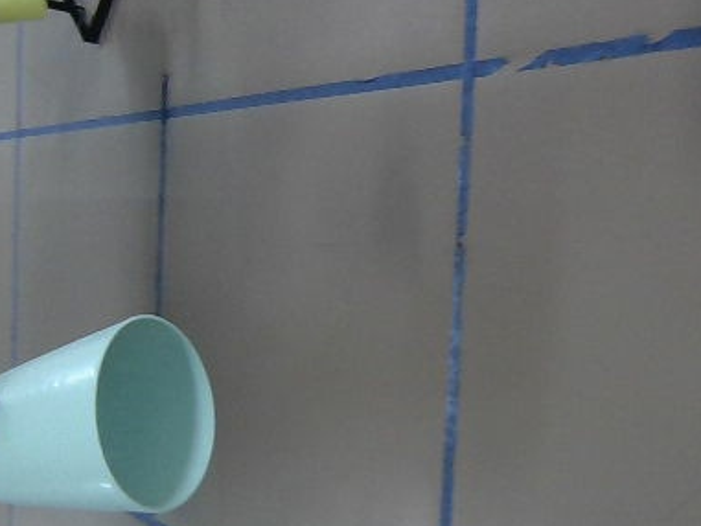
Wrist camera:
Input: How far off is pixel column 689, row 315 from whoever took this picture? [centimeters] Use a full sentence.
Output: From where the picture was taken, pixel column 689, row 315 is about 40.5 cm away.
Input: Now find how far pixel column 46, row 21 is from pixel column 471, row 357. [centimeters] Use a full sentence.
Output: Taking depth into account, pixel column 471, row 357 and pixel column 46, row 21 are 79.0 cm apart.
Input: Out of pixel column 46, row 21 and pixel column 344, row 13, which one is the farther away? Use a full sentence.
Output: Of pixel column 46, row 21 and pixel column 344, row 13, the more distant from the viewpoint is pixel column 46, row 21.
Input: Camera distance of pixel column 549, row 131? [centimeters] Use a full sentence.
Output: Seen from the camera, pixel column 549, row 131 lies at a depth of 47.4 cm.
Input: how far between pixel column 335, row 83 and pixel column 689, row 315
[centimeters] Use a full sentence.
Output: Taking depth into account, pixel column 335, row 83 and pixel column 689, row 315 are 32.5 cm apart.
